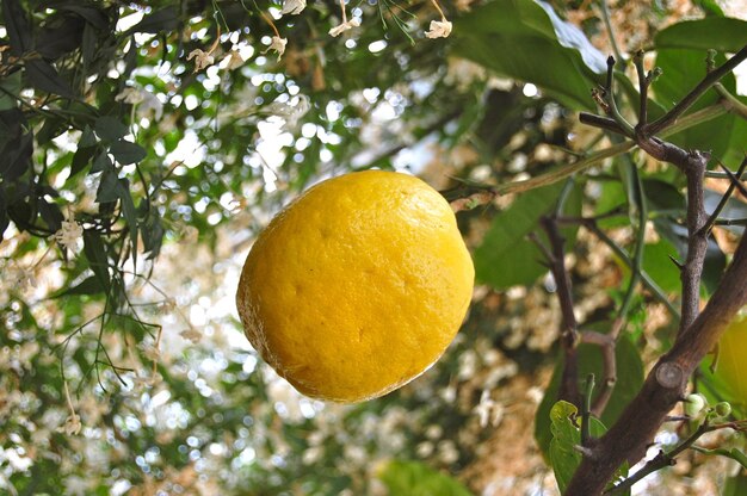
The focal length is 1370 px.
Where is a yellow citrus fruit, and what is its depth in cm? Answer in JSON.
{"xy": [356, 285], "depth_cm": 48.6}
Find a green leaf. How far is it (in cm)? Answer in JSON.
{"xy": [596, 367], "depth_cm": 64.0}
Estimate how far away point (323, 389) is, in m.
0.50
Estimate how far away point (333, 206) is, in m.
0.50
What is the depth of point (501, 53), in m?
0.62
